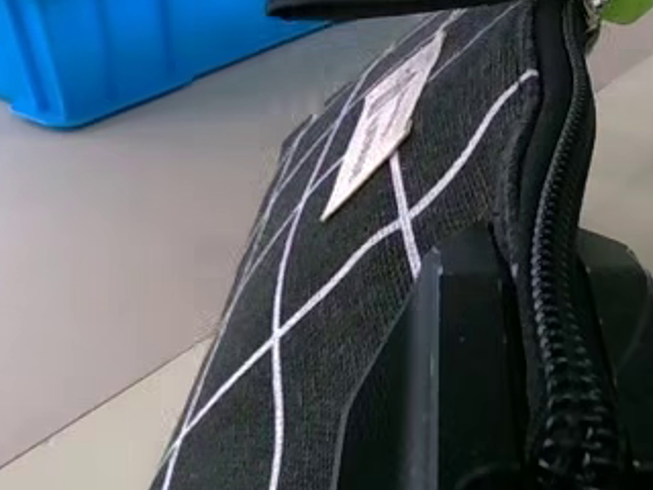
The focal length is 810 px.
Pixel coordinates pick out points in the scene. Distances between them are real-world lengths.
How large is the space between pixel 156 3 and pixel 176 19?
0.01 meters

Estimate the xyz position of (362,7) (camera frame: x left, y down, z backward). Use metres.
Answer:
(-0.005, -0.037, -0.125)

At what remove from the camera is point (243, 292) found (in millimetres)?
185

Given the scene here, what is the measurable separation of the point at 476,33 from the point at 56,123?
0.32 meters

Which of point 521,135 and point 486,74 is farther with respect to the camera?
point 486,74

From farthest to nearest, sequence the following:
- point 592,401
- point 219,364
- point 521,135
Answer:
point 219,364 → point 521,135 → point 592,401

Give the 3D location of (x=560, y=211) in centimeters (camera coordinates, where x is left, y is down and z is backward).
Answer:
(-2.3, -0.3, -7.8)

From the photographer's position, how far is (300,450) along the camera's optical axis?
120 millimetres

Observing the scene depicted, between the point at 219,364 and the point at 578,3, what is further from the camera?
the point at 219,364

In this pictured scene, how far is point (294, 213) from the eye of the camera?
0.590ft

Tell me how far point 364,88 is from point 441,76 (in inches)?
1.94

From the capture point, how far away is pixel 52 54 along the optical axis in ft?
1.32

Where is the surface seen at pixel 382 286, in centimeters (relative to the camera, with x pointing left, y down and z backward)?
(-0.9, 0.6, -12.4)

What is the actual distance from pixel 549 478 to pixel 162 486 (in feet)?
0.38

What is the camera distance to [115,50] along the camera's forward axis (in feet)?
1.40

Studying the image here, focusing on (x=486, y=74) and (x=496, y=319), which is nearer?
(x=496, y=319)

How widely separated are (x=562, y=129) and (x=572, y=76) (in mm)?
15

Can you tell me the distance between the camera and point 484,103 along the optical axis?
0.12m

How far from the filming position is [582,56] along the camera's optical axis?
109 millimetres

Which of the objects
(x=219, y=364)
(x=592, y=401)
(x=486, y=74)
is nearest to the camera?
(x=592, y=401)

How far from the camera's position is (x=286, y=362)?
0.451ft

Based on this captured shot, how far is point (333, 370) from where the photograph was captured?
124 millimetres

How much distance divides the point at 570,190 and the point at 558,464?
0.107 ft
